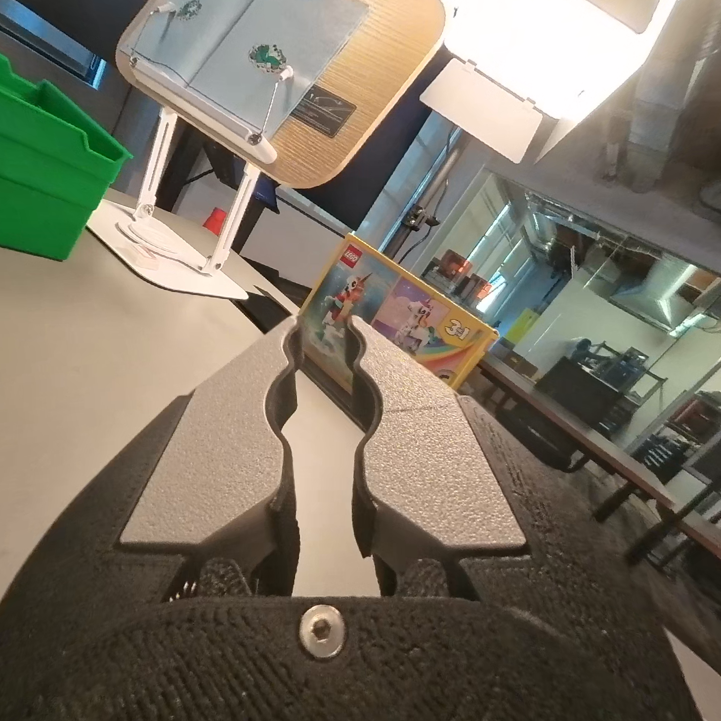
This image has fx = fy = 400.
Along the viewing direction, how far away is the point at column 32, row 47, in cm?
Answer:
189.1 cm.
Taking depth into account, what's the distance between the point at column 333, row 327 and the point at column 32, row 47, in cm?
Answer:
272.6 cm.
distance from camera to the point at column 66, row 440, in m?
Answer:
0.171 m.
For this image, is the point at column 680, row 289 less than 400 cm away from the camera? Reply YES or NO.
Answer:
NO.
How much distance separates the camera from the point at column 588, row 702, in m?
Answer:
0.047 m.
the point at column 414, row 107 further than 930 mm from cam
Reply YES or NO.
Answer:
YES.
